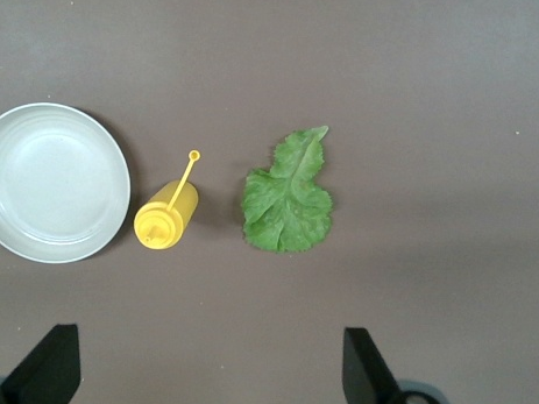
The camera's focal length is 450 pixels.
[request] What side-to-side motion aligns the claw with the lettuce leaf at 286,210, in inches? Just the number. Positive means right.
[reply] 3
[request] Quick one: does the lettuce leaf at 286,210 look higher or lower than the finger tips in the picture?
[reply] higher
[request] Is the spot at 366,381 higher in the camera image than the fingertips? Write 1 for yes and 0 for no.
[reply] 0
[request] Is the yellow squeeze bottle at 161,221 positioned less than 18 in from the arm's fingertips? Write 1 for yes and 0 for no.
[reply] 1
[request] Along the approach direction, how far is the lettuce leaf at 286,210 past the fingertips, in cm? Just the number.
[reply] 39
